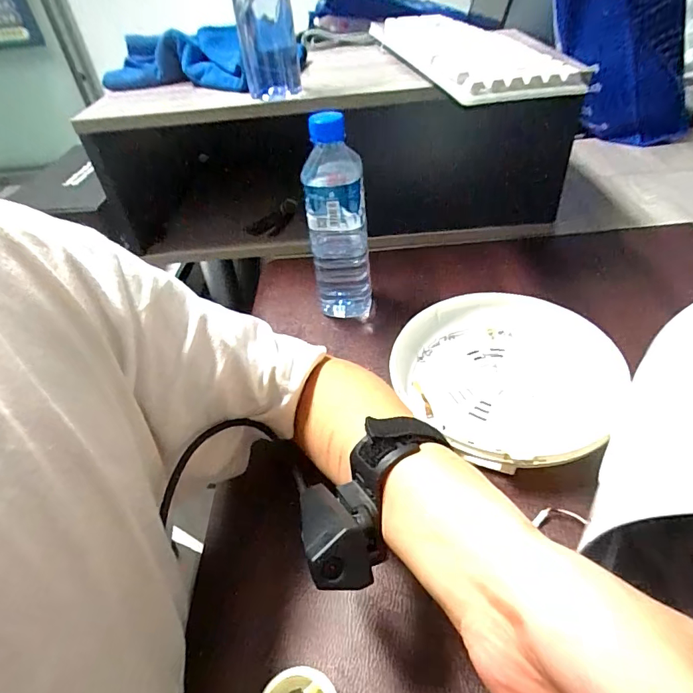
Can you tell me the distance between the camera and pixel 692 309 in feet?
0.952

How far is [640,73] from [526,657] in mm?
1209

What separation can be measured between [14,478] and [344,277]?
1.267 feet

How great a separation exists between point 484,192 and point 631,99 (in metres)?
0.644

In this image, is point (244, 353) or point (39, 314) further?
point (244, 353)

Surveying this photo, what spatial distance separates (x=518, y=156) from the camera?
56.2 centimetres

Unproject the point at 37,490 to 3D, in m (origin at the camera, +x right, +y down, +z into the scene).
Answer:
(-0.123, 0.057, 0.182)

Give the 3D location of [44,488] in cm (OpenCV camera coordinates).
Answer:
(-12.2, 5.7, 18.4)

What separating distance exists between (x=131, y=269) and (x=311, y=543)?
178 mm

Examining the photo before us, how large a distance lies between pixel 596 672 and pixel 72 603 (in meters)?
0.193

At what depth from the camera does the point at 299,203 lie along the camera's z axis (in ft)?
2.137

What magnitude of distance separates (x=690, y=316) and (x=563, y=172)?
1.243ft

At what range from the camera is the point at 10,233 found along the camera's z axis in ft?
0.676

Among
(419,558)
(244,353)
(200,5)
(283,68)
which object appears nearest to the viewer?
(419,558)

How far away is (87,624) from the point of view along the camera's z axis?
0.624ft

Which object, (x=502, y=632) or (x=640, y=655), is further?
(x=502, y=632)

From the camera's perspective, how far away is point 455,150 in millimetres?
563

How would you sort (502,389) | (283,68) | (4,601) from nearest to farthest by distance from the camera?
(4,601) < (502,389) < (283,68)

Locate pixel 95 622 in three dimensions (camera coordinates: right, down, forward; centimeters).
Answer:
(-10.7, 11.8, 19.5)

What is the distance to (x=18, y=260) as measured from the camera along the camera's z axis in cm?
20.6

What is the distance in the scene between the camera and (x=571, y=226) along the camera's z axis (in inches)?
24.98

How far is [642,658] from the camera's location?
0.136 metres

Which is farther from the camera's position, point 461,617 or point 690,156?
point 690,156
